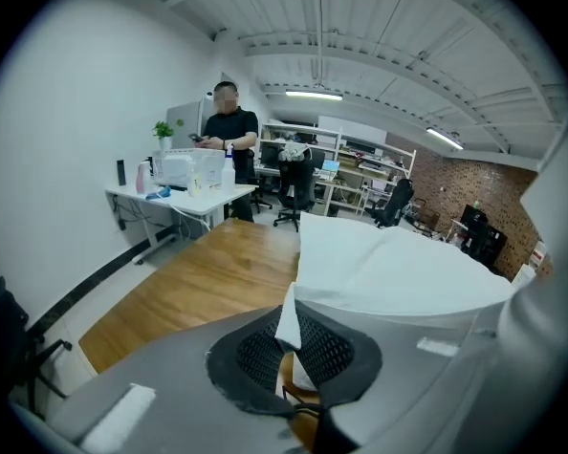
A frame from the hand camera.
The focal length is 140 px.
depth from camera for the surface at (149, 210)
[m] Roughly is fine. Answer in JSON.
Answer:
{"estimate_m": 1.12}
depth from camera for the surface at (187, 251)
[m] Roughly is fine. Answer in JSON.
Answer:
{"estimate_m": 0.34}
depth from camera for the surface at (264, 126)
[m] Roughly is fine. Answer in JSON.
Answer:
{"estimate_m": 3.07}
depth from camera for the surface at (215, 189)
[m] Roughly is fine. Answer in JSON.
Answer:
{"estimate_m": 0.83}
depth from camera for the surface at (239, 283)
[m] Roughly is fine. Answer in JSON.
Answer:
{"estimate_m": 0.29}
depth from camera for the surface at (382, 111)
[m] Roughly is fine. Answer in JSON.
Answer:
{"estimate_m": 2.39}
